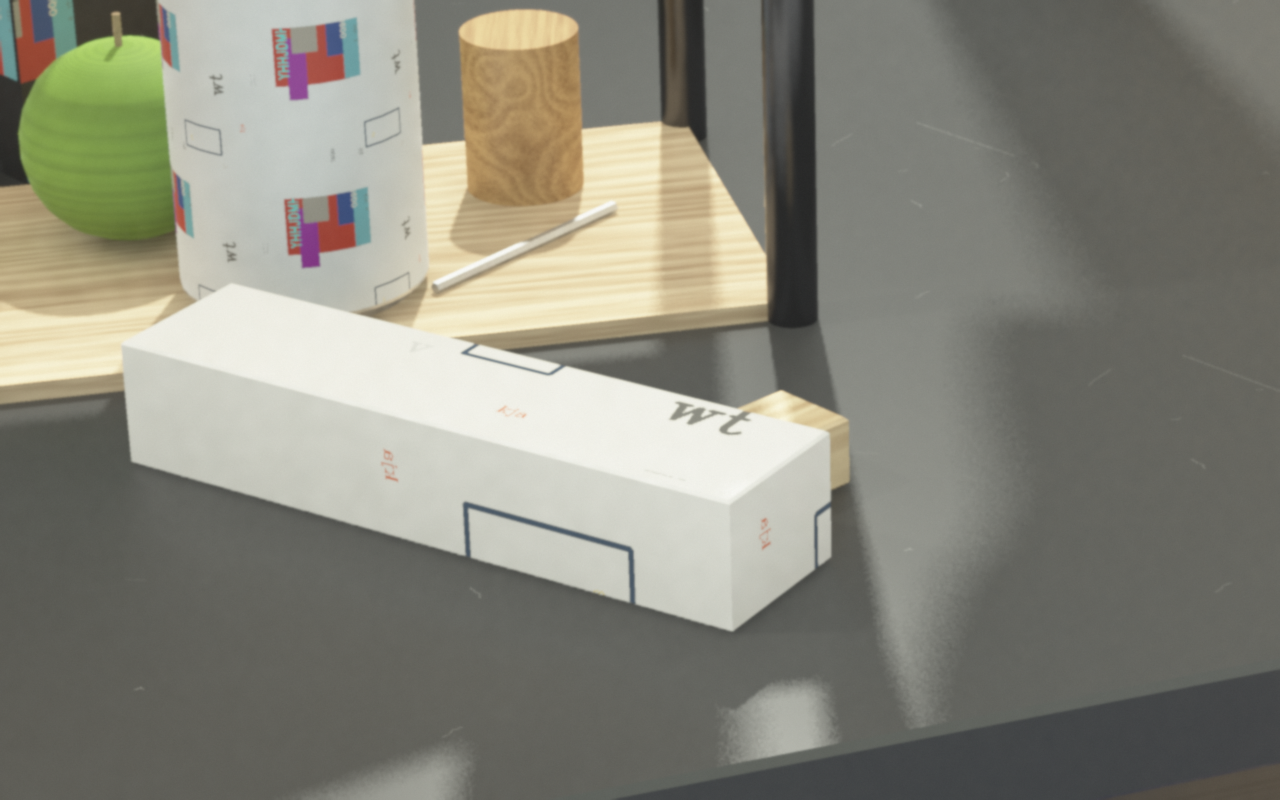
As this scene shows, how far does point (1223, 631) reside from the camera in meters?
0.990

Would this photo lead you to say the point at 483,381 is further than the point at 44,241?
No

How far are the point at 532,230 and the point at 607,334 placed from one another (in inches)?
2.94

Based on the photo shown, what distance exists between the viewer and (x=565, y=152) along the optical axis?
4.084ft

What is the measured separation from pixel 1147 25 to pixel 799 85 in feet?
0.968

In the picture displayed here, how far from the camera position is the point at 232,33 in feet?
3.691

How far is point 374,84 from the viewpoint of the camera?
1141mm

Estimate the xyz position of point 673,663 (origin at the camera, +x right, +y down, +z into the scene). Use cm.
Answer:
(0.8, 6.5, 98.4)

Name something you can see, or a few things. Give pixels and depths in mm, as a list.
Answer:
- box (483,453): 1022 mm

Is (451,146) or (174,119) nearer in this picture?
(174,119)

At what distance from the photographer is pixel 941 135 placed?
1.307 meters

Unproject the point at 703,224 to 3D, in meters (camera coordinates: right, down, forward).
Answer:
(0.020, -0.054, 1.228)

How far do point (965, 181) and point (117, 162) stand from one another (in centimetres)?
27.0

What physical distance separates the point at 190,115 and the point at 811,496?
9.46 inches

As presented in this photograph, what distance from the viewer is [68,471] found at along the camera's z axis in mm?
1095

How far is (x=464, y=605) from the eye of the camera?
1.015 meters

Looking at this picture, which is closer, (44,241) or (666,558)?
(666,558)

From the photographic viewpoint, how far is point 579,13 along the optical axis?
142.8 centimetres
